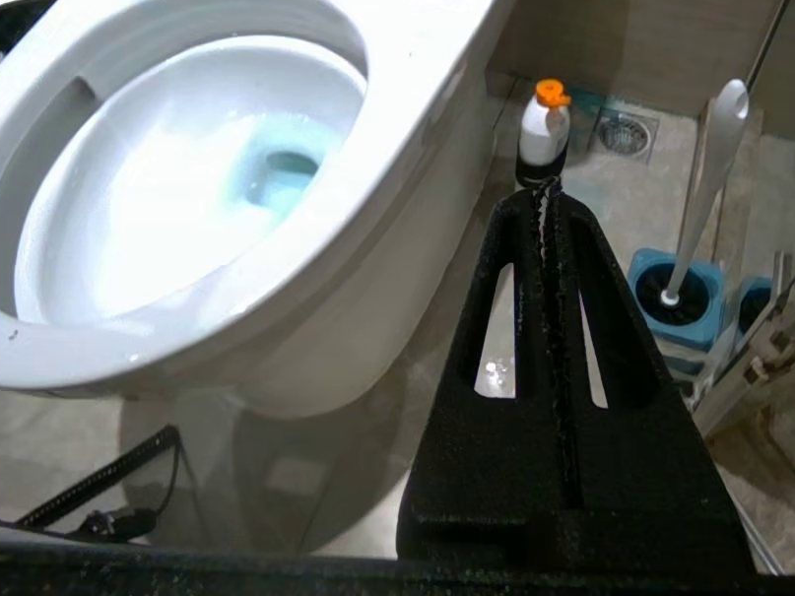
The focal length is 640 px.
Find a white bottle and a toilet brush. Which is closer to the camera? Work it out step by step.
White bottle: at (546, 116), depth: about 73.5 cm
Toilet brush: at (677, 284), depth: about 66.6 cm
Compare the depths: 66.6 < 73.5
Closer to the camera: toilet brush
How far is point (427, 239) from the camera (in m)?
0.802
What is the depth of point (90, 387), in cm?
39.3
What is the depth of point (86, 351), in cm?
39.2
